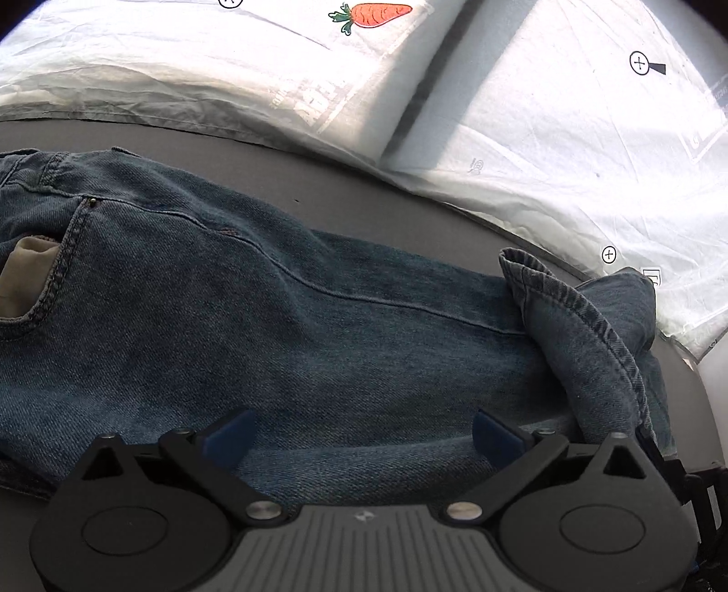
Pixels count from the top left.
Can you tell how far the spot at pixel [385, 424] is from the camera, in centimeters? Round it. 17cm
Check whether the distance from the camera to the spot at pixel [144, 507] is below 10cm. Yes
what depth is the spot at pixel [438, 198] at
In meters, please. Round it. 0.35m
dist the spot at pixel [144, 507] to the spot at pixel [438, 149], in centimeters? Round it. 36cm
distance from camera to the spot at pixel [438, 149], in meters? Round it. 0.31m
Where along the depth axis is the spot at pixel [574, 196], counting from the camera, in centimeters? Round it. 34cm
